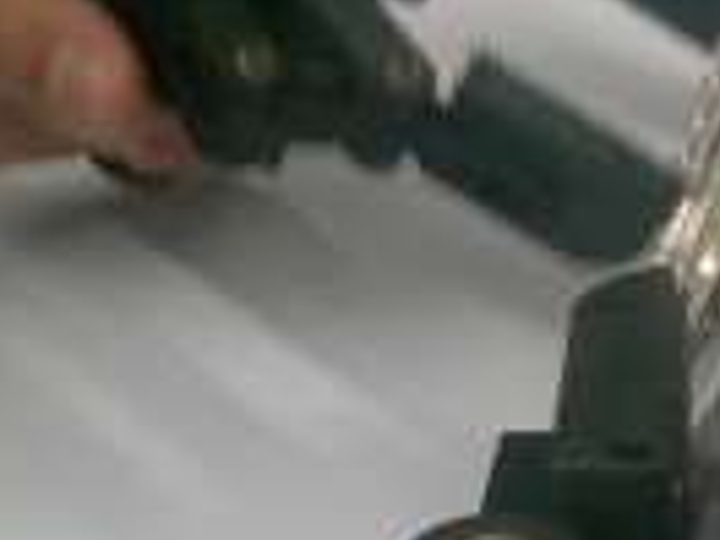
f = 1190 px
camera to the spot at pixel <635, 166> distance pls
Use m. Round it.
It's roughly 0.18 m from the lens.
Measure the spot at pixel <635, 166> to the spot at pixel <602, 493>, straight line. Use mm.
About 119 mm, straight-line.
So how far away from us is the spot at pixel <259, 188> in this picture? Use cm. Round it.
Maybe 30 cm.
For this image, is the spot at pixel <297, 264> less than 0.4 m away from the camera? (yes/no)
yes
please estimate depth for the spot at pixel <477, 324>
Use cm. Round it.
Close to 25 cm.
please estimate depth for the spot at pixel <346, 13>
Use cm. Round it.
Looks like 19 cm.
